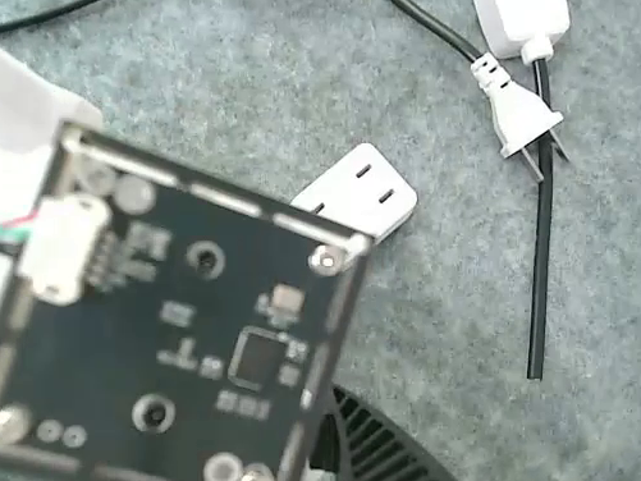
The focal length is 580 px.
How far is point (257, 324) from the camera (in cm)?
8.4
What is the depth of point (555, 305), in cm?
22.4
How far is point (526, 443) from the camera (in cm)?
21.2
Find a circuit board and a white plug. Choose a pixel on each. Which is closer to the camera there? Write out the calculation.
Circuit board: at (156, 363), depth ≈ 8.2 cm
White plug: at (361, 193), depth ≈ 20.6 cm
Comparison: 8.2 < 20.6
Closer: circuit board
